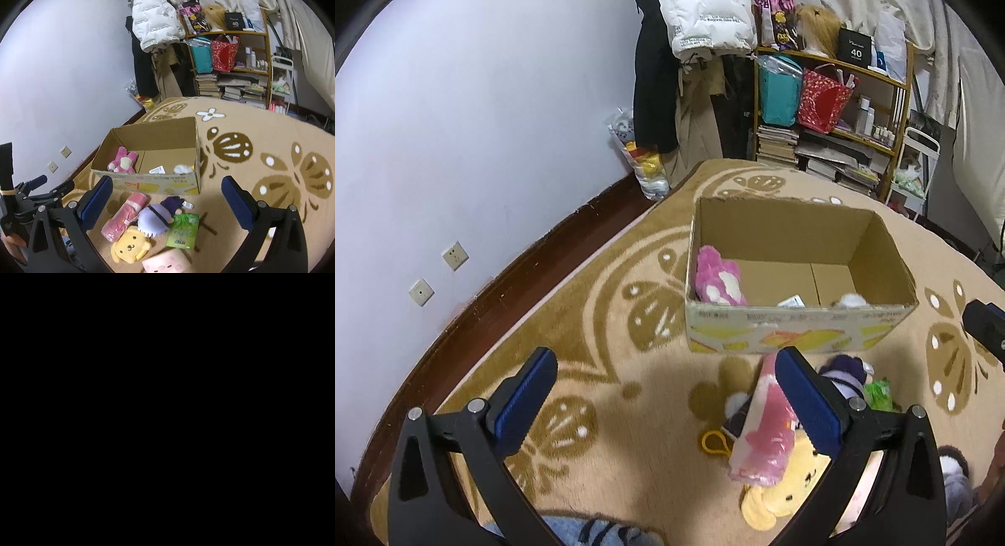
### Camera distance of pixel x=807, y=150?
959 millimeters.

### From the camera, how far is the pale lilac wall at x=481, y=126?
615 millimeters.

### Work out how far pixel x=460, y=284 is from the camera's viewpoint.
790 millimeters.

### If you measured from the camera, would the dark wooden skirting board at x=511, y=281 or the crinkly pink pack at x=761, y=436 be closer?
The crinkly pink pack.

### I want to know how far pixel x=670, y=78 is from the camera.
820 millimeters.

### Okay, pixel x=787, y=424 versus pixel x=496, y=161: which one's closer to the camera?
Pixel x=787, y=424.

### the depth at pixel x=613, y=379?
281 millimeters.

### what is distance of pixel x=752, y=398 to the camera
217 millimeters.

